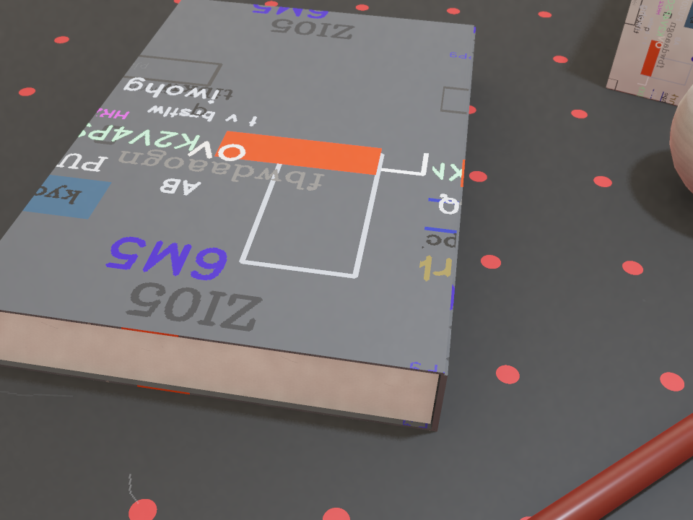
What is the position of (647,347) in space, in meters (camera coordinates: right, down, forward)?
(0.110, 0.032, 0.274)

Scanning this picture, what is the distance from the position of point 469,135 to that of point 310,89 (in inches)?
3.35

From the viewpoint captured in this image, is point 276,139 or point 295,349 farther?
point 276,139

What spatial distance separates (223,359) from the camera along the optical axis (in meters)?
0.241

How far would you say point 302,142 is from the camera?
12.25 inches

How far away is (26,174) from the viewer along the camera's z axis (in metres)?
0.341

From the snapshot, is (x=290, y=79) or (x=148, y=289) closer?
(x=148, y=289)

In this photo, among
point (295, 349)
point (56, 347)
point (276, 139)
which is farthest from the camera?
point (276, 139)

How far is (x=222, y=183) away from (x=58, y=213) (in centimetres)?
6.1

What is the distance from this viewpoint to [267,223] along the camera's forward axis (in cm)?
27.3

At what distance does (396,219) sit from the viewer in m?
0.277

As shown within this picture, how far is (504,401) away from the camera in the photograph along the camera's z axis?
25.5cm

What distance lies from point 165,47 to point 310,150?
113mm

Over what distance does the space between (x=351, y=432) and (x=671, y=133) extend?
19.4 cm

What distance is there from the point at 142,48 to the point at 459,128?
8.20 inches

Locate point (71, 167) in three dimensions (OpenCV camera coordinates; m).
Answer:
(-0.109, -0.037, 0.295)

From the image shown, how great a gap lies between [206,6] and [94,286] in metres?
0.212

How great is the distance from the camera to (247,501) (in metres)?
0.226

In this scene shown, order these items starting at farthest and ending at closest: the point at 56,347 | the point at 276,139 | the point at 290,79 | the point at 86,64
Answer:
1. the point at 86,64
2. the point at 290,79
3. the point at 276,139
4. the point at 56,347

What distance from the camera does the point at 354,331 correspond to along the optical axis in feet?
0.776

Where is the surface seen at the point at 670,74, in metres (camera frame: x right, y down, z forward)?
(0.168, -0.096, 0.388)

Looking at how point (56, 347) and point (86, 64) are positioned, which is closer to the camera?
point (56, 347)

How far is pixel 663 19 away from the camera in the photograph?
0.373 meters
